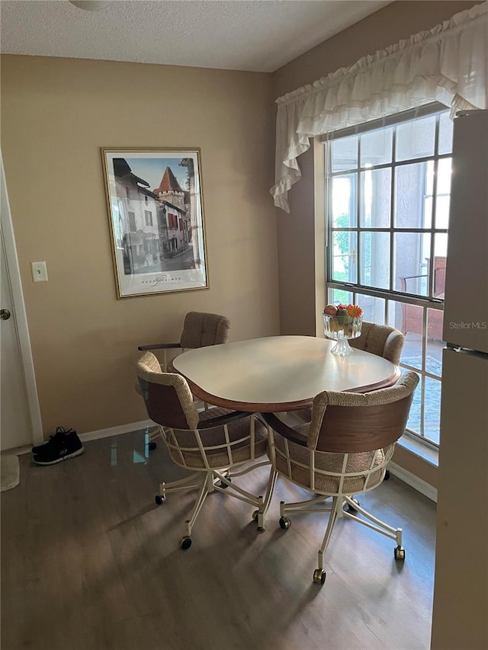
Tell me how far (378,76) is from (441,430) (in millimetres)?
1916

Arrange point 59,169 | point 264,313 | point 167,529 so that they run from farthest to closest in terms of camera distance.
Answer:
1. point 264,313
2. point 59,169
3. point 167,529

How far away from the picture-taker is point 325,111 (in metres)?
2.79

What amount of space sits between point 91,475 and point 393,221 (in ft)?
7.75

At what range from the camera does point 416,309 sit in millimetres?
2637

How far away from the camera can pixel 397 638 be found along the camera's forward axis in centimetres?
176

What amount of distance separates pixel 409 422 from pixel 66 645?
6.64ft

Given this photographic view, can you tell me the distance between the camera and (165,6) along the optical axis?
7.54 ft

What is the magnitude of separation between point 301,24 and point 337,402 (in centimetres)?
209

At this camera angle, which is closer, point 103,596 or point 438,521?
point 438,521

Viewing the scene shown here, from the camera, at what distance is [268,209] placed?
3705 millimetres

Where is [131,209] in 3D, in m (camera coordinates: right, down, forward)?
(-0.77, -0.78, 3.29)

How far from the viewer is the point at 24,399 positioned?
128 inches

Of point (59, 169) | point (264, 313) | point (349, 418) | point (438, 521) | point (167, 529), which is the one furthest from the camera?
point (264, 313)

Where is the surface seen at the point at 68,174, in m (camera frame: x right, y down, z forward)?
(-1.12, -0.97, 3.09)

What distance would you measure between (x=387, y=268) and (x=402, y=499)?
1.28 meters

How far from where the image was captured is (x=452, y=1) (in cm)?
205

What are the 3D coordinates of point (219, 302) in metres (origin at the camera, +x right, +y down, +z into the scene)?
(-0.18, -0.17, 3.69)

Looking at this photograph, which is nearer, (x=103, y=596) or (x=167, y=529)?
(x=103, y=596)

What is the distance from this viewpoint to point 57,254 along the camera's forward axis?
10.3 ft

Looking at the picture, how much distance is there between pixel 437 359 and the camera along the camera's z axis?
8.47ft

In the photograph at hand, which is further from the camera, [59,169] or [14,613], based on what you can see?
[59,169]

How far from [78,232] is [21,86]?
90 cm
